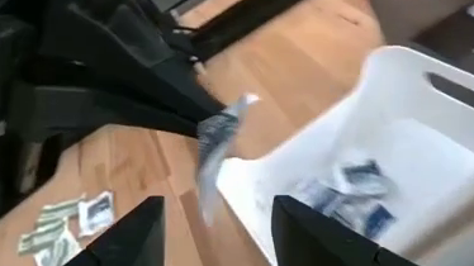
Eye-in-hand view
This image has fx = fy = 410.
Distance the end effector must still advance to come level with the sachet at (x=214, y=153)?
53 millimeters
